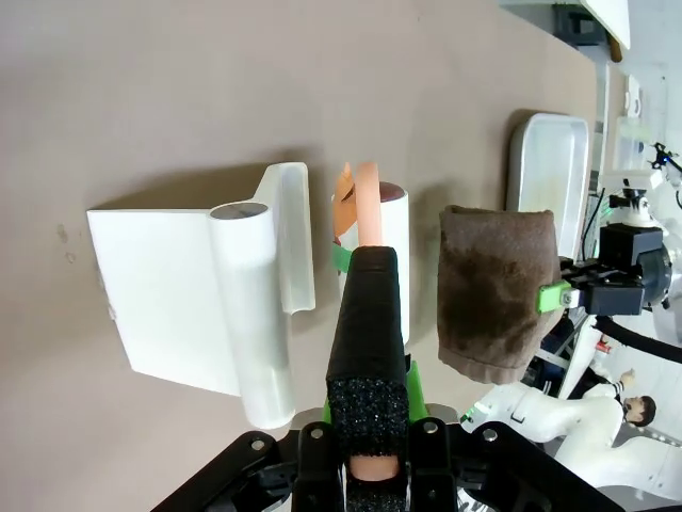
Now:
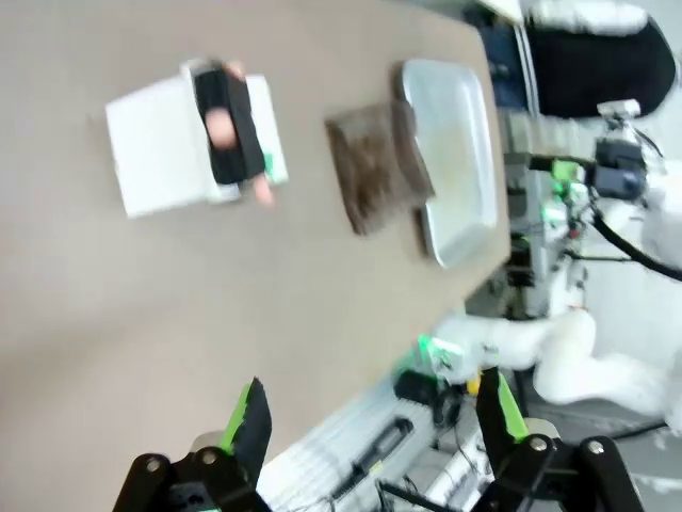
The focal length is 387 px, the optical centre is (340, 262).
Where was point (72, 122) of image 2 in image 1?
[33, 242]
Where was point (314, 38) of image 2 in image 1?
[428, 79]
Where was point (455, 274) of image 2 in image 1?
hidden
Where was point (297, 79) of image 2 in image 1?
[395, 145]
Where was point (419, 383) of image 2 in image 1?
hidden
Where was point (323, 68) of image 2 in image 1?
[431, 126]
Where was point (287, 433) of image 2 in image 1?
out of view
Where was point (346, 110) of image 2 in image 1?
[447, 186]
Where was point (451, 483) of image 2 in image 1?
out of view
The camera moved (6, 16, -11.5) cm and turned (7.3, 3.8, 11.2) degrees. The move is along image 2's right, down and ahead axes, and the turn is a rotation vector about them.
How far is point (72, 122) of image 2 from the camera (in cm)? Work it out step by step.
Same point in image 1: (33, 242)
Lens distortion: too large to triangulate
Estimated depth ≈ 25.9 cm
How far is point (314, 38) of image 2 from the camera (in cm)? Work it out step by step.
Same point in image 1: (428, 79)
Lens distortion: too large to triangulate
Estimated depth ≈ 44.5 cm
